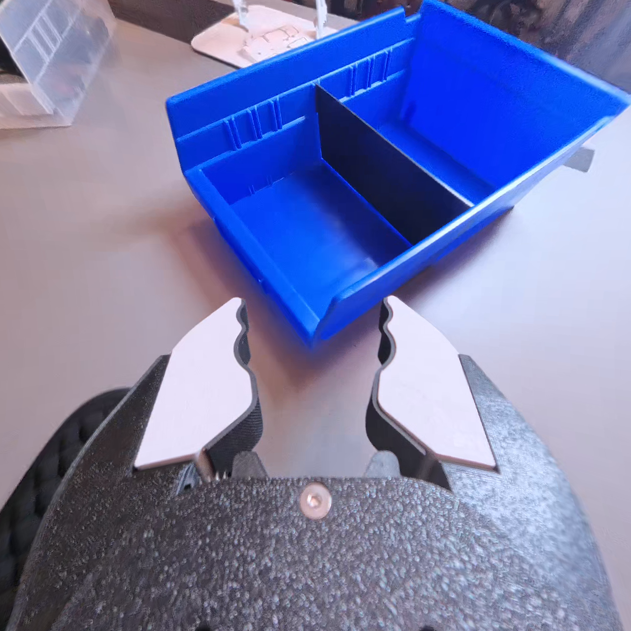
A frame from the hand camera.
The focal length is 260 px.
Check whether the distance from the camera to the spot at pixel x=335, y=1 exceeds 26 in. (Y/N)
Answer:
Y
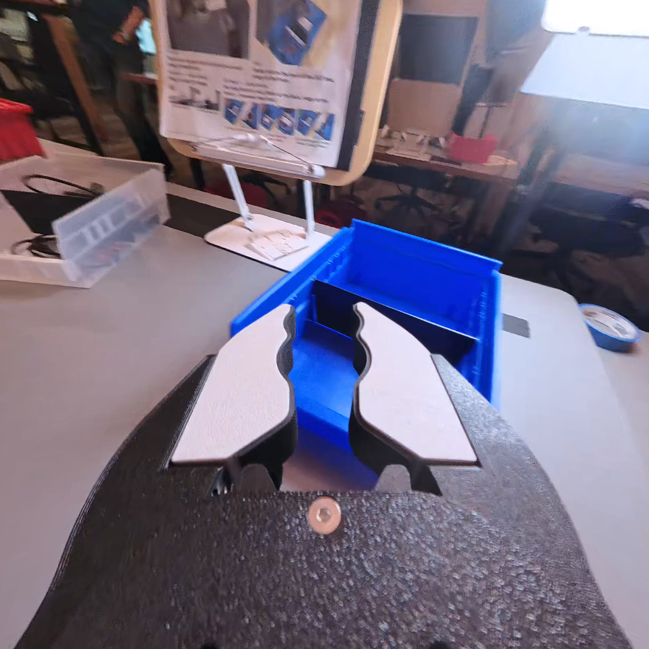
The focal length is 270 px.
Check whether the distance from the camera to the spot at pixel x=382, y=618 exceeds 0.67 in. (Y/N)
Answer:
Y
